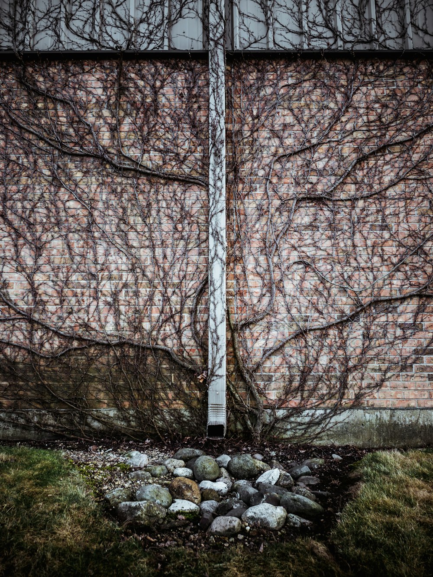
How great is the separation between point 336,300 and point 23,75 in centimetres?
384

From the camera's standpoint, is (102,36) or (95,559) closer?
(95,559)

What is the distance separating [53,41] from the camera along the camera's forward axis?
3.62 metres

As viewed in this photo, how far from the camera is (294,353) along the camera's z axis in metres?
3.37

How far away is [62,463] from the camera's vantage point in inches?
105

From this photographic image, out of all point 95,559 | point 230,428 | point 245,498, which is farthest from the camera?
point 230,428

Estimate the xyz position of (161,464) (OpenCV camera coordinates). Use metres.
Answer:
(-0.43, 1.39, 2.81)

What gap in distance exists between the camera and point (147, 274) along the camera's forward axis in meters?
3.44

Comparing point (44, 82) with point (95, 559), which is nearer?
point (95, 559)

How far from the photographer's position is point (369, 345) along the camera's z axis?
3.38 m

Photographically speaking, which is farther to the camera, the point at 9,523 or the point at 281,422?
the point at 281,422

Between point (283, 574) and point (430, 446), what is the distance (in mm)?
2263

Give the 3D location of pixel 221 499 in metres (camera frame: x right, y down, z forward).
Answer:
(0.03, 1.42, 2.40)

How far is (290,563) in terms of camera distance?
5.66 feet

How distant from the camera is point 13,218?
3533mm

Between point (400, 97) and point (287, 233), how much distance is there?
179 cm

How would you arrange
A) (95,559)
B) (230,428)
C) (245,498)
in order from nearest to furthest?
(95,559) < (245,498) < (230,428)

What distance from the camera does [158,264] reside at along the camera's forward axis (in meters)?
3.44

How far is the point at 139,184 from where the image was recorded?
11.5 ft

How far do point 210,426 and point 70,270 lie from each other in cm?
198

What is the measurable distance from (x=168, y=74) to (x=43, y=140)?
141 cm

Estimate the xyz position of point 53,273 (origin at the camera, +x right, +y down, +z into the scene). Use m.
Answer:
(-1.58, -0.14, 3.47)

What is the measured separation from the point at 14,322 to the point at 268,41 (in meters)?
3.73
